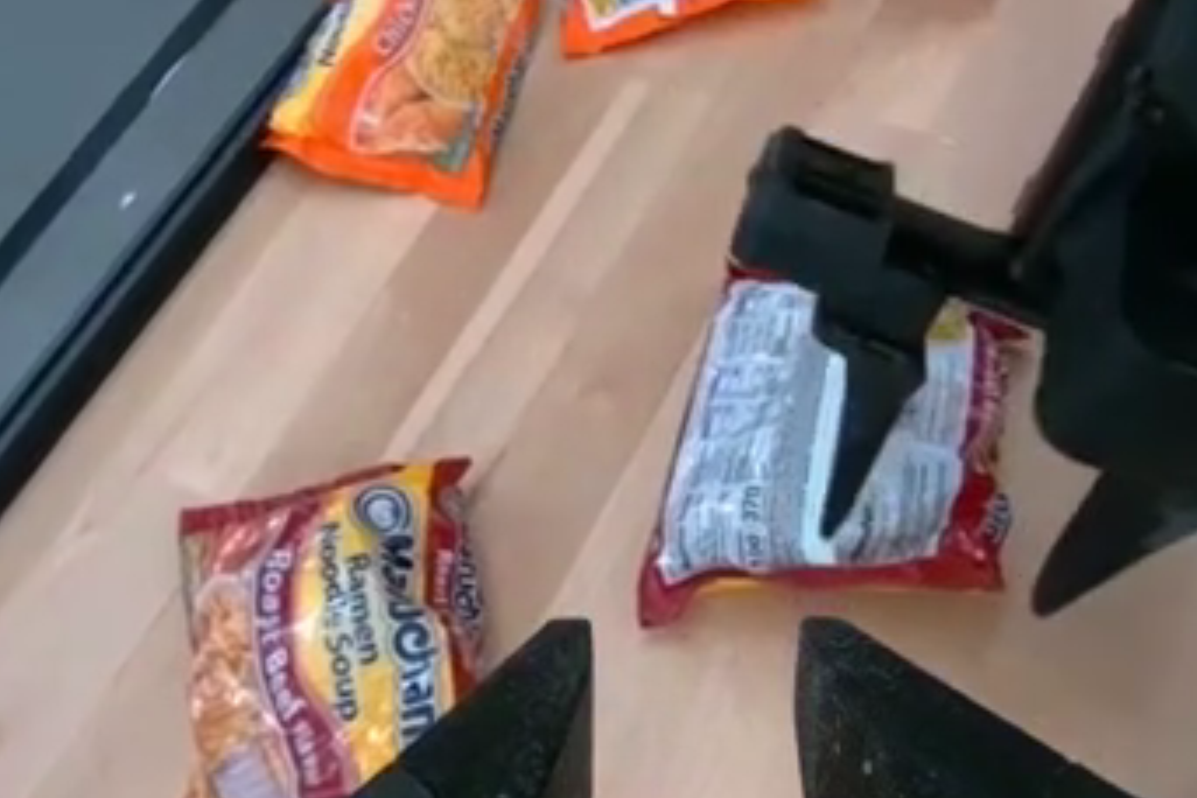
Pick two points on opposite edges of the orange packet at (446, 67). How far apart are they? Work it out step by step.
True size ~ 9.3 cm
Opposite edges: (320, 27), (517, 90)
Size in pixels = sqrt((517 - 320)**2 + (90 - 27)**2) = 207 px
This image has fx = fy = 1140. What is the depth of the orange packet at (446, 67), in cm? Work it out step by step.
Depth = focal length * true size / size in pixels = 1140 * 9.3 / 207 = 51.2 cm
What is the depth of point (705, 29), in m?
0.527
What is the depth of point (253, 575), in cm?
39.0
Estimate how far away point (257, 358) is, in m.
0.487
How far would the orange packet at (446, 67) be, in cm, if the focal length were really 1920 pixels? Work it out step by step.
Depth = focal length * true size / size in pixels = 1920 * 9.3 / 207 = 86.3 cm
